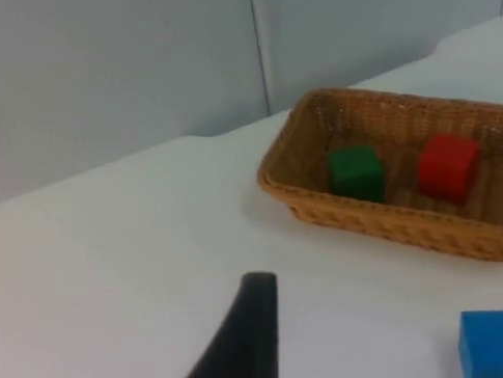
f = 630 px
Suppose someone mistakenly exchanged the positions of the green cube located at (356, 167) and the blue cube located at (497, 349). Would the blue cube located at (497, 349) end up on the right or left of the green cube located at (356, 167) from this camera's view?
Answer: left
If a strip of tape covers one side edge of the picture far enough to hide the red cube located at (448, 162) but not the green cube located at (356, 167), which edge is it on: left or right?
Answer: right
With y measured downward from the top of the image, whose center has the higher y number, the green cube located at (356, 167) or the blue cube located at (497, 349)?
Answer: the blue cube
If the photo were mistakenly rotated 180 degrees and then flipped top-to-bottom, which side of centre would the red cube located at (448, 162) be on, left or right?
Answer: left
